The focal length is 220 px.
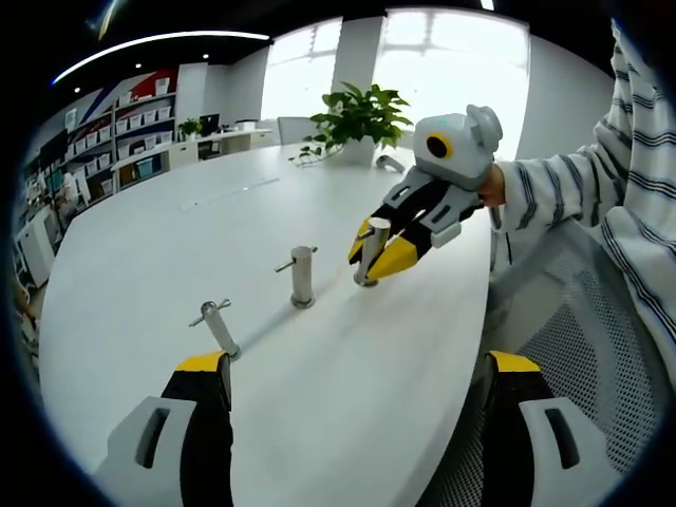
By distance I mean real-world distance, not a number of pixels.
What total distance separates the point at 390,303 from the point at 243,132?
3.274 metres

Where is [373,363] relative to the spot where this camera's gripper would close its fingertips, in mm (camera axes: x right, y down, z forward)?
(15, 37, 73)

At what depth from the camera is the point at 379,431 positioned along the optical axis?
5.36 inches

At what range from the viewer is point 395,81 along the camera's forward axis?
196.9cm

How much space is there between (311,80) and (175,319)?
3.642 meters

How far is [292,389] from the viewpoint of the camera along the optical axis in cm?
15.8

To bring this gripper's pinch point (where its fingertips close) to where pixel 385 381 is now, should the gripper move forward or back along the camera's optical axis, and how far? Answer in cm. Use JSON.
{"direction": "forward", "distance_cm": 5.9}

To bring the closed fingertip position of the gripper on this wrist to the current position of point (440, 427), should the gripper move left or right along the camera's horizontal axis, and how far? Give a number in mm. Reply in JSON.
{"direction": "right", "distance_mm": 70}

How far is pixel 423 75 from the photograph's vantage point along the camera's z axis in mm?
1773

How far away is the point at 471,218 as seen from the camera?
0.541 m

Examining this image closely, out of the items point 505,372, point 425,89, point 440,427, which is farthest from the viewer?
point 425,89

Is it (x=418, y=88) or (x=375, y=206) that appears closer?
(x=375, y=206)

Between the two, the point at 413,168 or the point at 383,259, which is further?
the point at 413,168

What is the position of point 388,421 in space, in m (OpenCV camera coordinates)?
(0.028, 0.130, 0.143)

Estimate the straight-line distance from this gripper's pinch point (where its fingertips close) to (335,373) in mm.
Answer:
76

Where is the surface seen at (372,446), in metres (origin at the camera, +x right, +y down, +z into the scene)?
(0.014, 0.141, 0.125)

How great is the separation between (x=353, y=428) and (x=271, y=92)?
4.447m

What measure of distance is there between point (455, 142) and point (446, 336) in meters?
0.195

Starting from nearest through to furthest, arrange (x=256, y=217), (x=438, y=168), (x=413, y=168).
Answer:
(x=438, y=168) < (x=413, y=168) < (x=256, y=217)

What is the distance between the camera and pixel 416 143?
190 millimetres

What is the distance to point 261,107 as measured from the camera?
10.649 ft

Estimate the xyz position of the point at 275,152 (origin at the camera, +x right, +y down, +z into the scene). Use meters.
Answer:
(-0.385, -0.521, 0.969)

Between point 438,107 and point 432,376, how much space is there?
257.5 cm

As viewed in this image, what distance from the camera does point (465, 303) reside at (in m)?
0.267

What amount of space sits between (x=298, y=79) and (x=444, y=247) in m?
3.752

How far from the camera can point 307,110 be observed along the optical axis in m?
2.822

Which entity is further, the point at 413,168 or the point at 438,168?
the point at 413,168
